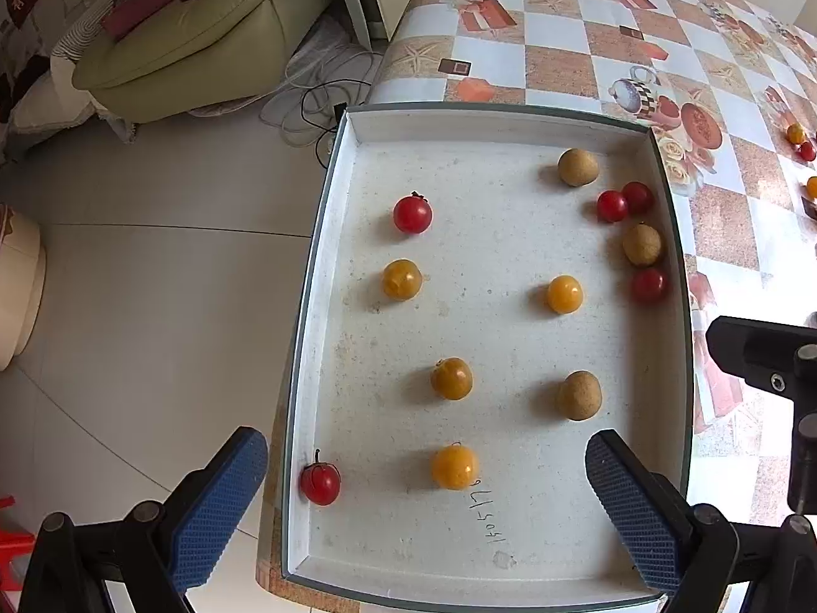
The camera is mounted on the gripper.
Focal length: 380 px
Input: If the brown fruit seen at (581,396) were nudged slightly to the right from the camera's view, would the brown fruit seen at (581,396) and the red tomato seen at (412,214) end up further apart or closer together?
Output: further apart
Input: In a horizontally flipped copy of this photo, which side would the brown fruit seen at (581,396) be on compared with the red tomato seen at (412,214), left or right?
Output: left
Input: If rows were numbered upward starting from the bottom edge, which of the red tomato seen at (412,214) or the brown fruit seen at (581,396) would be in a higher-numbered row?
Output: the red tomato
